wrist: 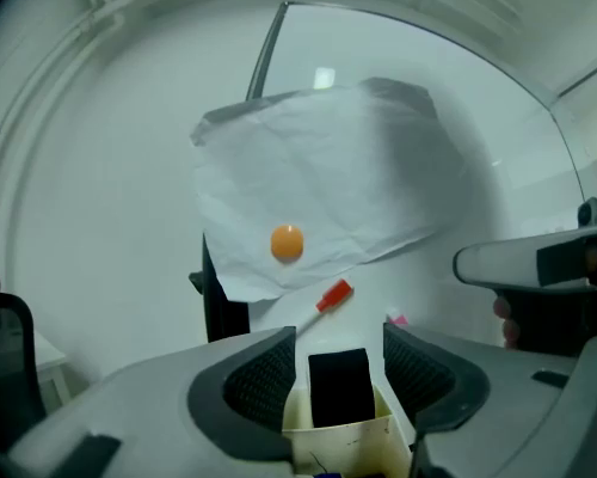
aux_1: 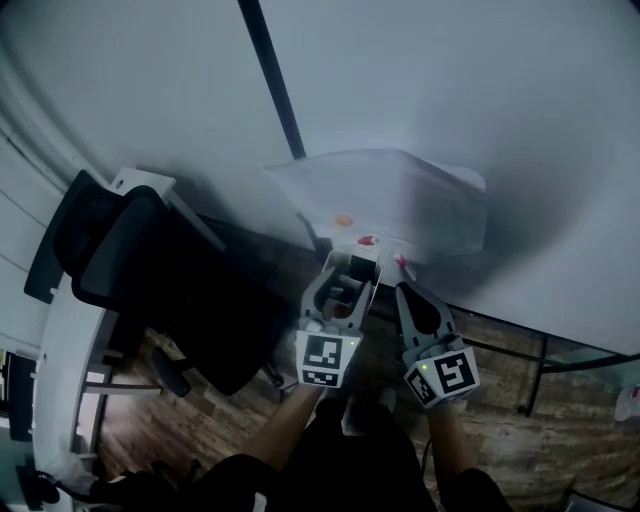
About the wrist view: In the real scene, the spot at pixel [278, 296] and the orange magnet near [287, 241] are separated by 0.05 m, point to point.
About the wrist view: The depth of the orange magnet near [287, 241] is 0.16 m.
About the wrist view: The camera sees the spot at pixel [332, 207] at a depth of 0.17 m.
